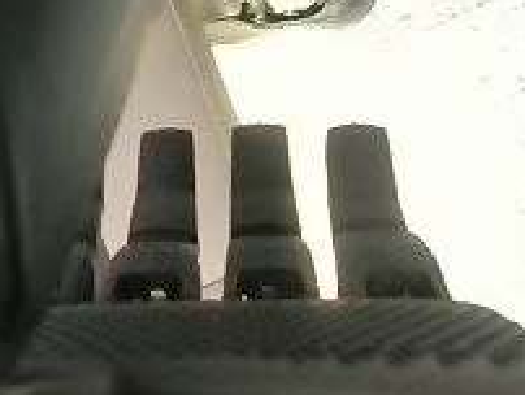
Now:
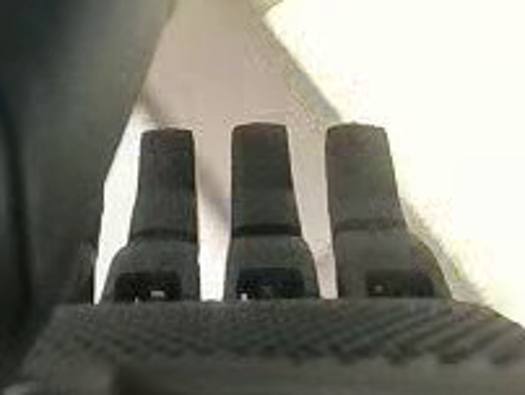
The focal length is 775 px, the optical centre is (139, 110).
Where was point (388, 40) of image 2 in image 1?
[340, 104]
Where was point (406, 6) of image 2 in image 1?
[367, 76]
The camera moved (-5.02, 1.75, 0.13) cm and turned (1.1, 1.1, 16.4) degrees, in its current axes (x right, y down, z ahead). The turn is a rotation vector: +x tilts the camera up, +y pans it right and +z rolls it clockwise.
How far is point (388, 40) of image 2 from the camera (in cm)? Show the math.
Match in image 1: (340, 104)
Lens distortion: small
Corrected for the turn = (340, 104) rotated by (-1.1, -1.1, -16.4) degrees = (317, 65)
Disparity in x = 317 - 388 = -71 px
Pixels from centre = 317 - 139 = 178 px
Depth = (focal length * move right - pixels from centre * move ahead) / disparity = (775 * (-5.02) - 178 * 0.13) / (-71) = (-3890.5 - 23.14) / (-71) = -3913.64 / (-71) = 55.1 cm
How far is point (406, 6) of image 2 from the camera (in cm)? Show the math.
Match in image 1: (367, 76)
Lens distortion: small
Corrected for the turn = (367, 76) rotated by (-1.1, -1.1, -16.4) degrees = (334, 30)
Disparity in x = 334 - 406 = -72 px
Pixels from centre = 334 - 139 = 195 px
Depth = (focal length * move right - pixels from centre * move ahead) / disparity = (775 * (-5.02) - 195 * 0.13) / (-72) = (-3890.5 - 25.35) / (-72) = -3915.85 / (-72) = 54.4 cm
